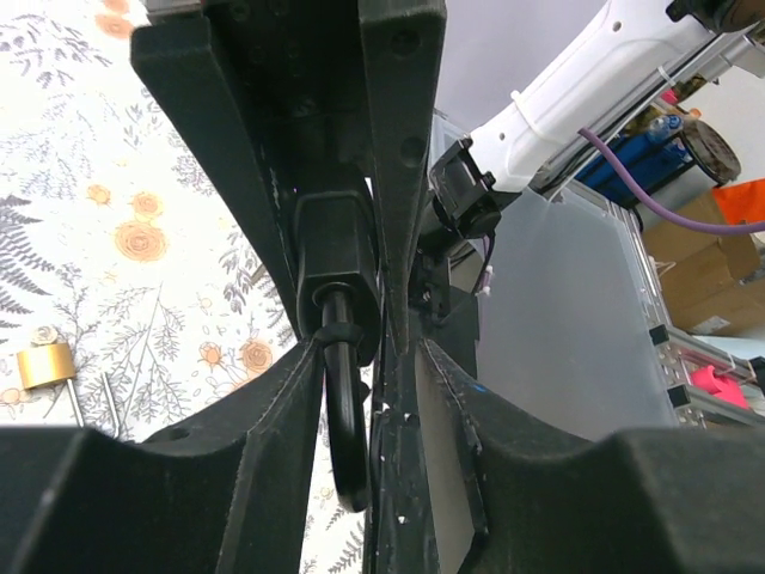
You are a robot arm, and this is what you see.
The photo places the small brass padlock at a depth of 312 millimetres.
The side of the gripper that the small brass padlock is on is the left.
